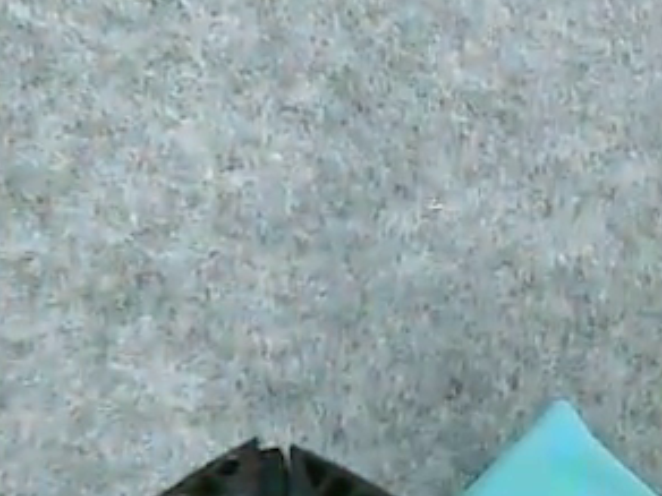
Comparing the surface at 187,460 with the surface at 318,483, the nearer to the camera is the surface at 318,483.
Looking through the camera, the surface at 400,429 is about 18.5 cm away.
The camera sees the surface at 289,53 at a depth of 20.1 cm.
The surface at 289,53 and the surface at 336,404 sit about 6.8 cm from each other.
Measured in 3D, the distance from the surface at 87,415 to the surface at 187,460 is 1.9 cm.
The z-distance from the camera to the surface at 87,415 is 17.8 cm.
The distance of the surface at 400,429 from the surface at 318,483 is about 6.0 cm.
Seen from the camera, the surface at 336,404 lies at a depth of 18.5 cm.
